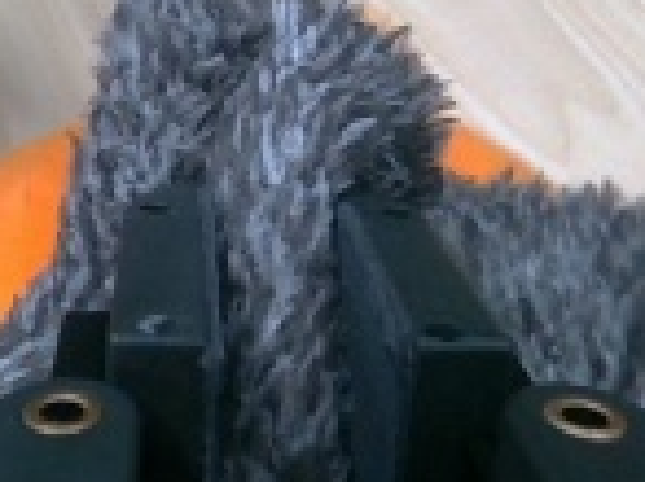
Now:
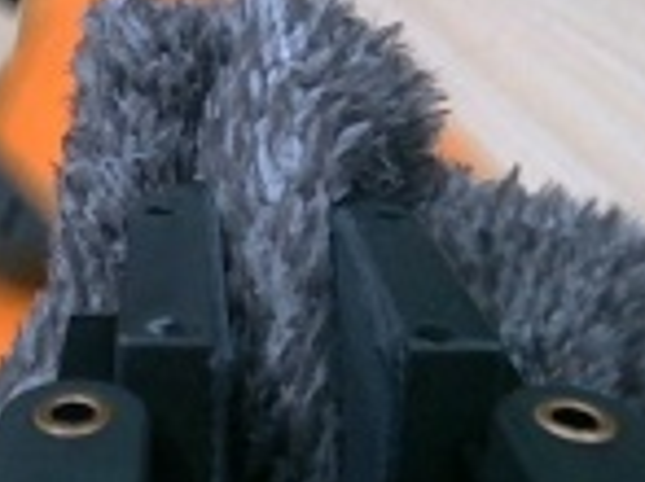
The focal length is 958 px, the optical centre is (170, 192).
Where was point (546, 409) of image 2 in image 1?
on the gripper
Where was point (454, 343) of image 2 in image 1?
on the gripper
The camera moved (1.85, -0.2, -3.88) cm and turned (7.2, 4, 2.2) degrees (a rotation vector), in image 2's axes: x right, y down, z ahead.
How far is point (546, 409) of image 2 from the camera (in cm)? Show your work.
In image 1: it moves with the camera, so can't triangulate
Depth by eye ~ 6.8 cm
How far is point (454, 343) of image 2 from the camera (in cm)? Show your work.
In image 1: it moves with the camera, so can't triangulate
Depth by eye ~ 7.0 cm
